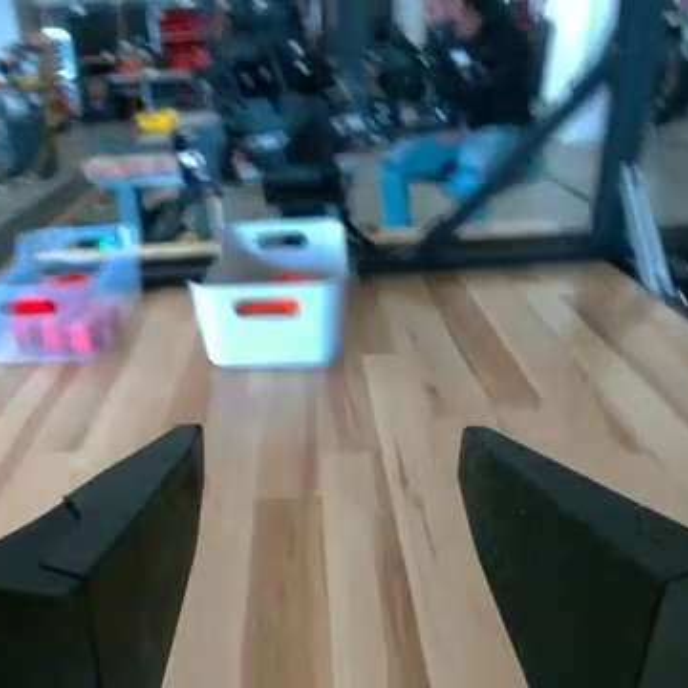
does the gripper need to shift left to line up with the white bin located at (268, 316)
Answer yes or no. Yes.
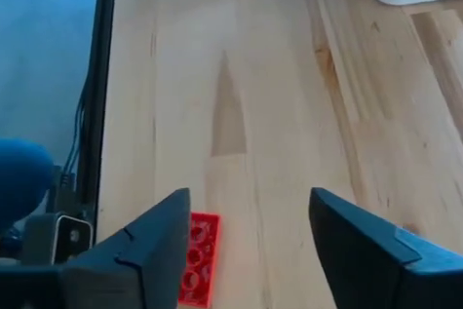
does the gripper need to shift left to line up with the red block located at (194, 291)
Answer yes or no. Yes.
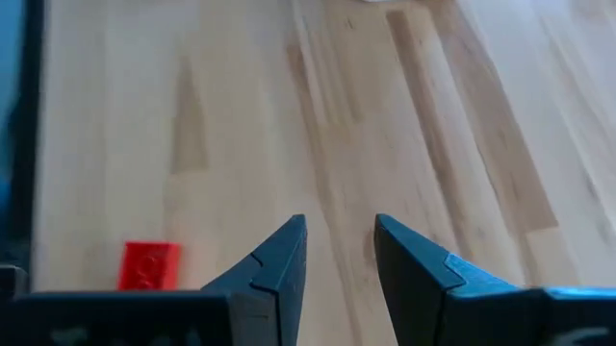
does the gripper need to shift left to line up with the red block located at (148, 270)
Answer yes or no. Yes.
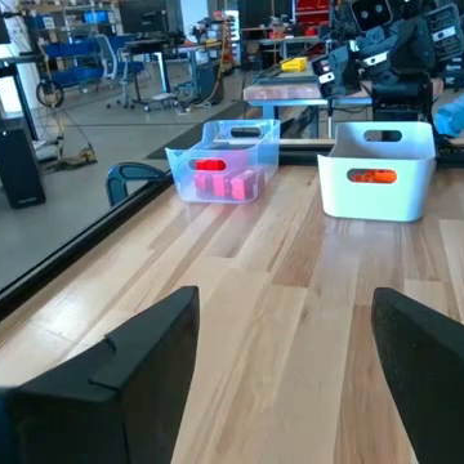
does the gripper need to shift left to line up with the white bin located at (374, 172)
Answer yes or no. No.
